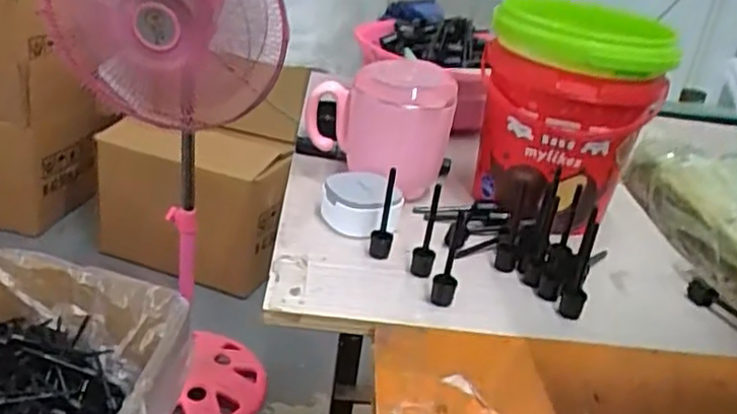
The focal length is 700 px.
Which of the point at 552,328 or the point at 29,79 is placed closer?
the point at 552,328

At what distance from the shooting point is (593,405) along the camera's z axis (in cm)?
36.2

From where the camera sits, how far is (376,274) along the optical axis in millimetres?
457

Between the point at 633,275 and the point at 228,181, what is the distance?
45.63 inches

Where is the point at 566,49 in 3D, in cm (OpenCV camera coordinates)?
(13.1, -10.4, 46.3)

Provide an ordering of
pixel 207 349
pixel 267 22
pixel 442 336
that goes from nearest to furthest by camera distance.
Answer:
pixel 442 336 → pixel 267 22 → pixel 207 349

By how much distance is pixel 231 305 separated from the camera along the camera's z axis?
1.569m

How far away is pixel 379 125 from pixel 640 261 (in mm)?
221

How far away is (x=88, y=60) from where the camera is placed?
44.52 inches

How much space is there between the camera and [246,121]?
1579 millimetres

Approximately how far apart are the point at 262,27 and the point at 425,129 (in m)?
0.629

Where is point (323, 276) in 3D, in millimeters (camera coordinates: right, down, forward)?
(-29, 44, 445)

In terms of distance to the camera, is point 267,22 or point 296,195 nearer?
point 296,195

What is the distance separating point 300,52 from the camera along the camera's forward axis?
153.4cm

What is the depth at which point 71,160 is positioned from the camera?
5.592 ft

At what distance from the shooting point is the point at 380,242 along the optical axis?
0.464 meters

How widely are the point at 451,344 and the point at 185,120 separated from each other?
0.740 m

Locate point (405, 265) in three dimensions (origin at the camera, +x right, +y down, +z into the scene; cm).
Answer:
(2.5, 3.9, 46.8)

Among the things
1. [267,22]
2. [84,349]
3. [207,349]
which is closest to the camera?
[84,349]

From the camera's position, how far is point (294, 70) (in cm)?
161.4

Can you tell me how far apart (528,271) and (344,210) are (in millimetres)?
131

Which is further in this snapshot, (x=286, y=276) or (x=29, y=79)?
(x=29, y=79)

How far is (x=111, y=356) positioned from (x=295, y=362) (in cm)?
61.9
